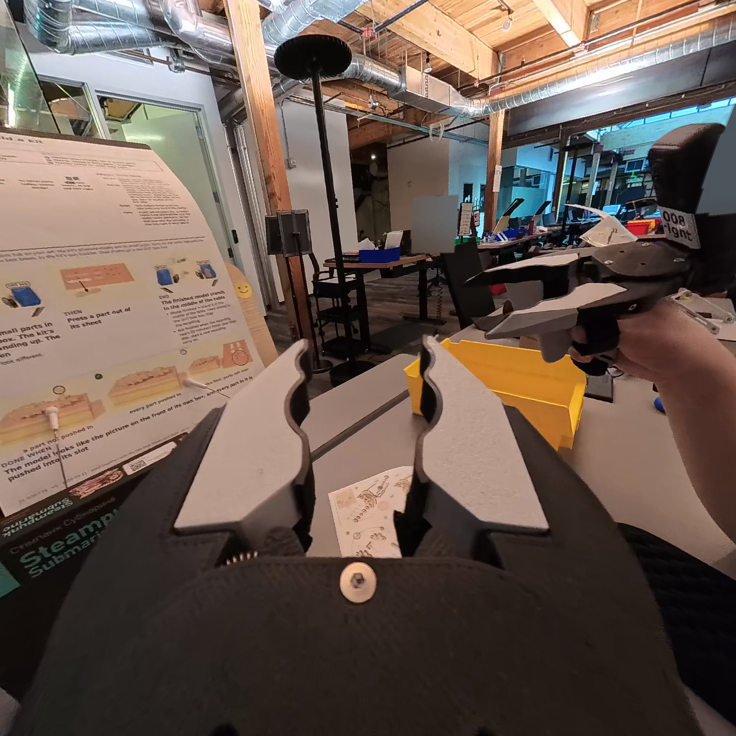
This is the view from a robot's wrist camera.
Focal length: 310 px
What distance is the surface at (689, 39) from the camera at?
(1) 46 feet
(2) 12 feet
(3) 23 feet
(2)
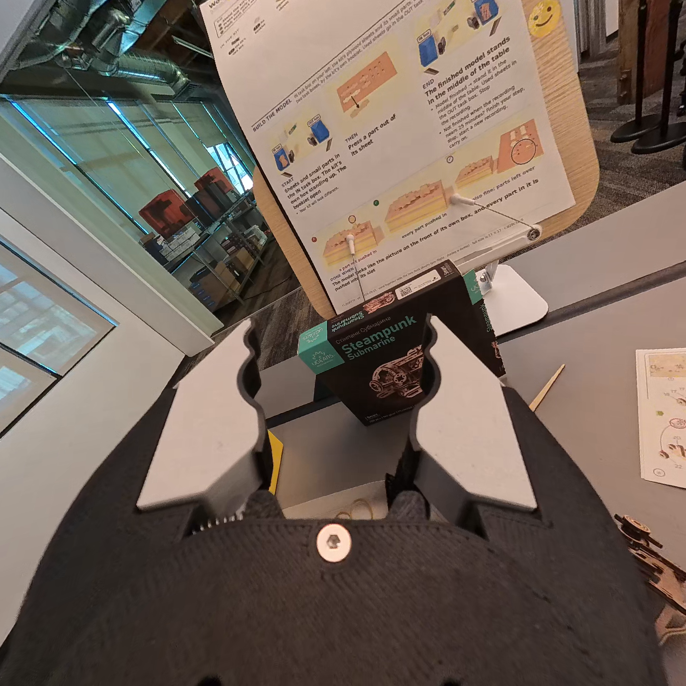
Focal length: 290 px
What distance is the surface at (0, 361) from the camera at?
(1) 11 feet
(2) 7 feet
(2)
